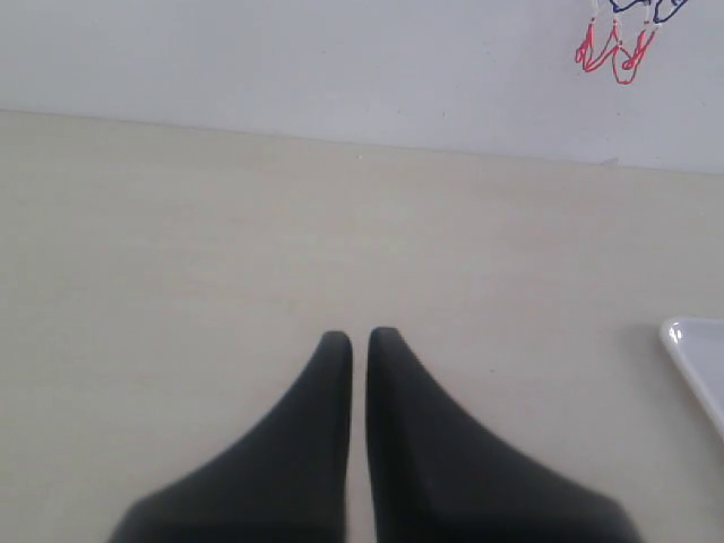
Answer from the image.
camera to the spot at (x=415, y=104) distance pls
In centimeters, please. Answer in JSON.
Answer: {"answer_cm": 66.4}
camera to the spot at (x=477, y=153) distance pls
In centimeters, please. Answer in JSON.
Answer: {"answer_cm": 70.3}
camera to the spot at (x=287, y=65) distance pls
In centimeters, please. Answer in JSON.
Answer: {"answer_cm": 63.7}
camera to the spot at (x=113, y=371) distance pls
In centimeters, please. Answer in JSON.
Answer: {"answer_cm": 35.4}
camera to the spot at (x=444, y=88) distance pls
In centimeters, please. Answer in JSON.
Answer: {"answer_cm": 65.3}
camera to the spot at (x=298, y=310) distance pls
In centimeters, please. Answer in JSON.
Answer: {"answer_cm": 41.7}
